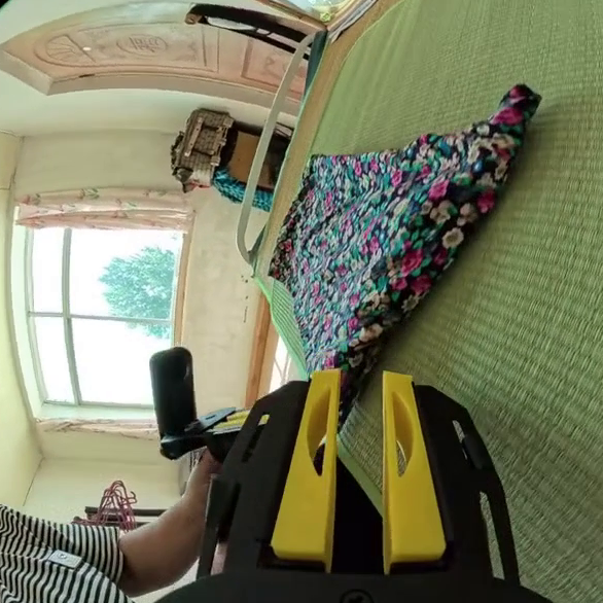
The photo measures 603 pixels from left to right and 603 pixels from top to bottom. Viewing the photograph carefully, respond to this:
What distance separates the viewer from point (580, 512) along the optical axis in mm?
57

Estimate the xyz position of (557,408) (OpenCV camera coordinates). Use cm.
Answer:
(11.1, 4.0, 8.7)

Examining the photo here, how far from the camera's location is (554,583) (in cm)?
4.9

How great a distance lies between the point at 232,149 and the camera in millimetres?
2166

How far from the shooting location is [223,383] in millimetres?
3492

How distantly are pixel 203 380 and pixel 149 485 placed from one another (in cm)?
186.2

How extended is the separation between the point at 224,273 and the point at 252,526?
317.9 cm

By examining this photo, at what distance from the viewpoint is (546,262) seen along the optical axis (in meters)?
0.111

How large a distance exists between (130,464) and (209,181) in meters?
3.657

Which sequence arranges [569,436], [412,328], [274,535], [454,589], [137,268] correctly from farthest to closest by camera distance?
[137,268] > [412,328] > [569,436] > [274,535] > [454,589]

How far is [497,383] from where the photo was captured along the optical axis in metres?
0.121

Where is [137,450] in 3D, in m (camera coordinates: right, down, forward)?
(-2.336, 1.809, 3.298)

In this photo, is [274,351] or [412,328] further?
[274,351]

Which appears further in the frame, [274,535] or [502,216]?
[502,216]

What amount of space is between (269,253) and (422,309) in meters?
0.629

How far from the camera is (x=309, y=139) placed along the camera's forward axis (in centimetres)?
68.0

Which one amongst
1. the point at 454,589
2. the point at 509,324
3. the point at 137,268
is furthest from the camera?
the point at 137,268

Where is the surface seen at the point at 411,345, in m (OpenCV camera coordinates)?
(0.078, 0.029, 0.194)

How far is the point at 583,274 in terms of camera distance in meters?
0.091

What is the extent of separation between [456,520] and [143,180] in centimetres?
327.7

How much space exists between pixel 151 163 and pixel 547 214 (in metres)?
3.218

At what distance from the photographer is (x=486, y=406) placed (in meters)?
0.123

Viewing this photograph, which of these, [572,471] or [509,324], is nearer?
[572,471]
